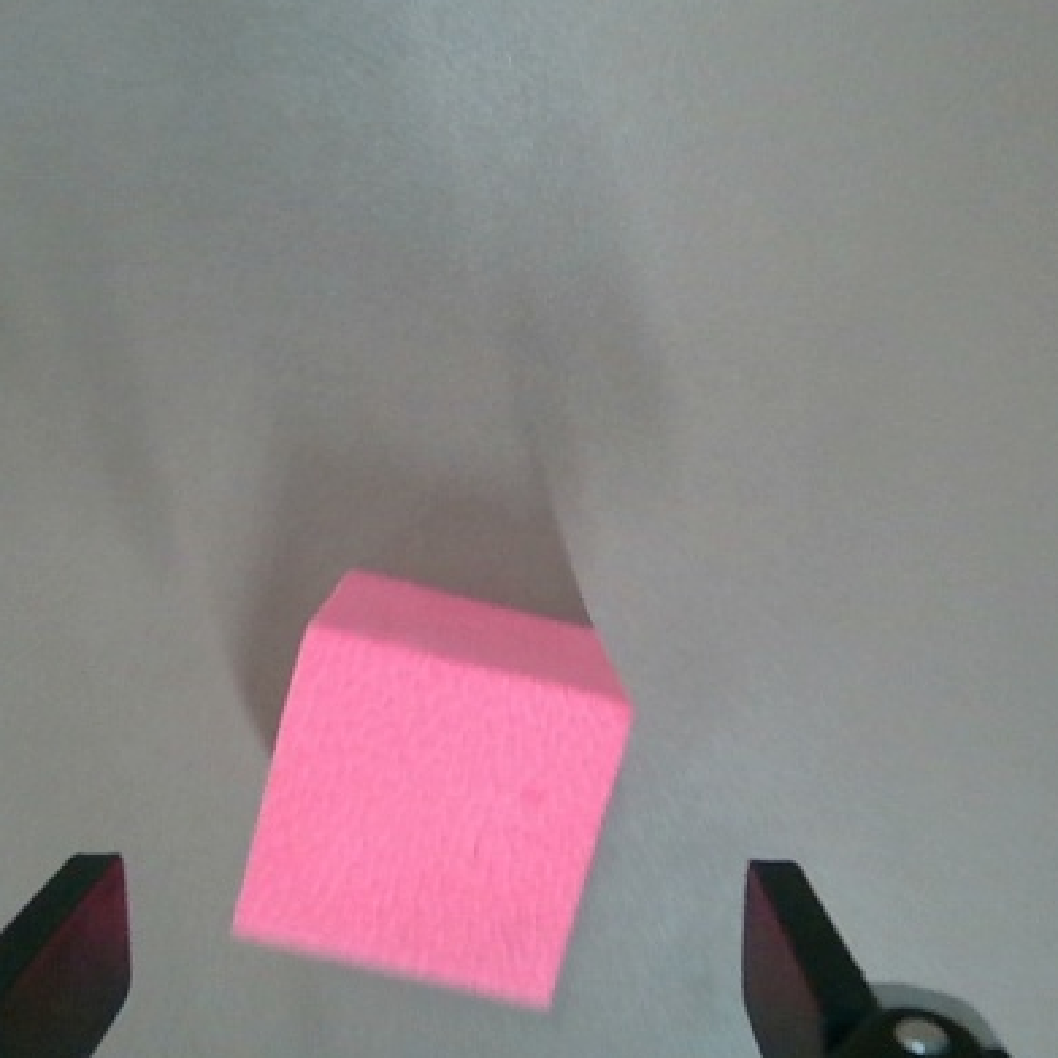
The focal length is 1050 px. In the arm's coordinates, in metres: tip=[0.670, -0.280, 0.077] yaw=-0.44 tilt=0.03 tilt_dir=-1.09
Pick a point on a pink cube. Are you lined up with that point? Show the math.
Pink cube: at (453, 726)
Where the gripper would land: (440, 859)
Error right in the image ≈ 0.003 m
Error up in the image ≈ 0.025 m
Image right, in the arm's axes = (cos(yaw), sin(yaw)) = (cos(-0.44), sin(-0.44)) = (0.905, -0.426)
Image up, in the arm's axes = (-sin(yaw), cos(yaw)) = (0.426, 0.905)
Move = error right · image right + error up · image up = 0.003 · (0.905, -0.426) + 0.025 · (0.426, 0.905) = (0.013, 0.021) m
New position = tip + move = (0.670, -0.280) + (0.013, 0.021) = (0.683, -0.259) m
Length of the move = √(0.013² + 0.021²) = 0.025 m
Lined up (within 0.02 m)? 0.025 ≥ 0.02, so no
